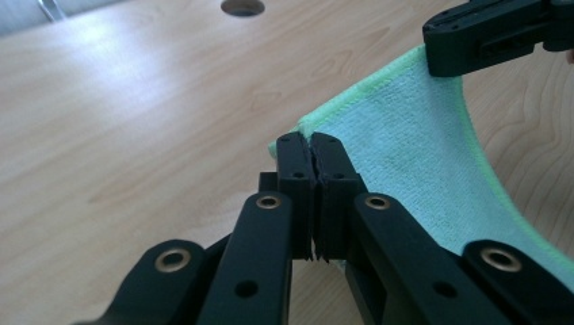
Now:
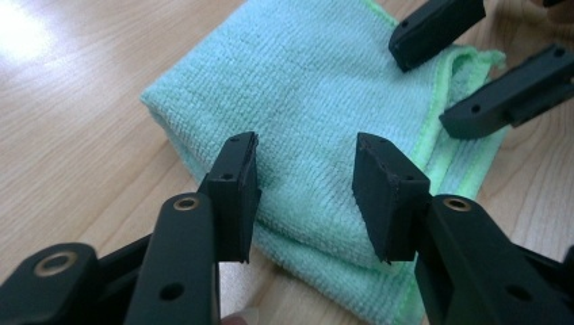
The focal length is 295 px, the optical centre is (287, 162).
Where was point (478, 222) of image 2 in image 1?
on the gripper
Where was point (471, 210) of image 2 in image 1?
on the gripper
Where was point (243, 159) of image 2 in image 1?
on the gripper
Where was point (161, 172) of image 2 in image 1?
out of view
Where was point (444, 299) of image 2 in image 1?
on the gripper
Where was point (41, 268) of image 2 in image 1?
on the gripper
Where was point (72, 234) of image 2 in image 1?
out of view
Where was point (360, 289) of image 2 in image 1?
out of view
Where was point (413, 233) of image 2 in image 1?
on the gripper
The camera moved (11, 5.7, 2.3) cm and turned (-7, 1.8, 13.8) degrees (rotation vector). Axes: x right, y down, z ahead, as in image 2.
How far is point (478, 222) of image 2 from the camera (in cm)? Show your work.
In image 1: it moves with the camera, so can't triangulate
Depth ≈ 6.3 cm
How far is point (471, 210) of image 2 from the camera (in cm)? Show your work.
In image 1: it moves with the camera, so can't triangulate
Depth ≈ 6.7 cm
